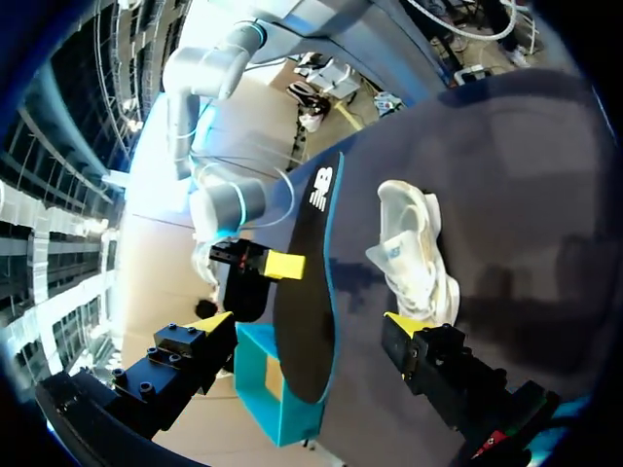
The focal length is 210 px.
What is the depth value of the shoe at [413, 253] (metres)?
0.238 metres, roughly.
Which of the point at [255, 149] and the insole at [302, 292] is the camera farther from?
My answer is the point at [255, 149].
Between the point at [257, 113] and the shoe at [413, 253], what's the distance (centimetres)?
approx 271.2 centimetres
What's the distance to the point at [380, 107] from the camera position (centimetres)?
Its depth is about 103.3 centimetres.
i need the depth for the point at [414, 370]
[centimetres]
Around 6.4 centimetres.
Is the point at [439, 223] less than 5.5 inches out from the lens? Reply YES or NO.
NO
